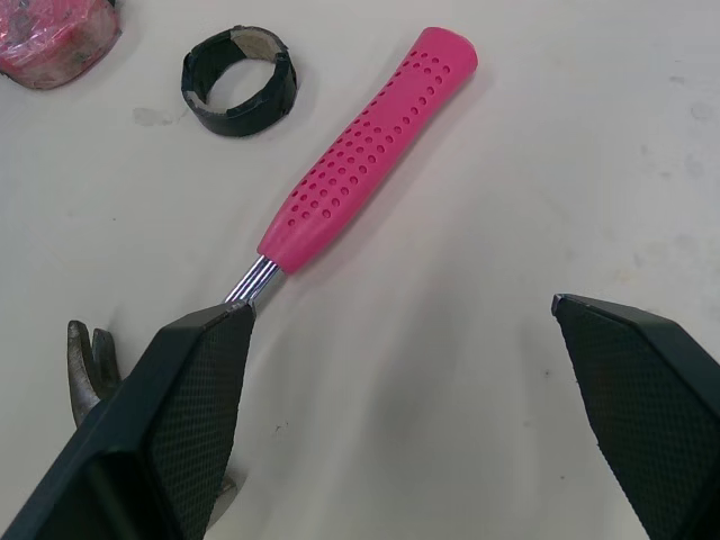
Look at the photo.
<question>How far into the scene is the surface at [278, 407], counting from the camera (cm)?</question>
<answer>Around 13.3cm</answer>
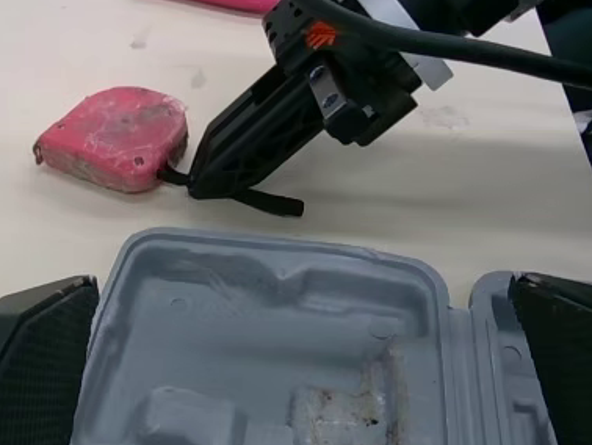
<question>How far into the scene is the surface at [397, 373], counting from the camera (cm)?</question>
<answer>Around 21.0cm</answer>
